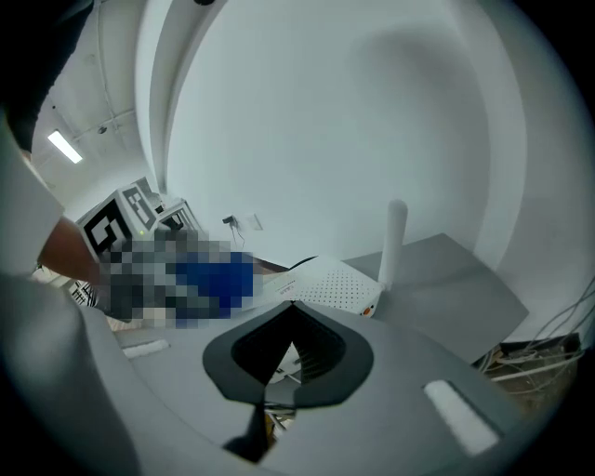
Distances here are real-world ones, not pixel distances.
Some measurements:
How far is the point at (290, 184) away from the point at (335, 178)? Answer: About 0.160 m.
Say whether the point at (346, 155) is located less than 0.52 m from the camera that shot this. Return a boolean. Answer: True
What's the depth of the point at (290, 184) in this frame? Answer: About 0.455 m.
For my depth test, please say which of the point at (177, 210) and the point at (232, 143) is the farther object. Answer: The point at (177, 210).
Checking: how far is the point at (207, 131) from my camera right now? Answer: About 0.545 m.
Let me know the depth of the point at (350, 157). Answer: About 0.301 m.
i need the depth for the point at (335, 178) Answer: About 0.356 m.
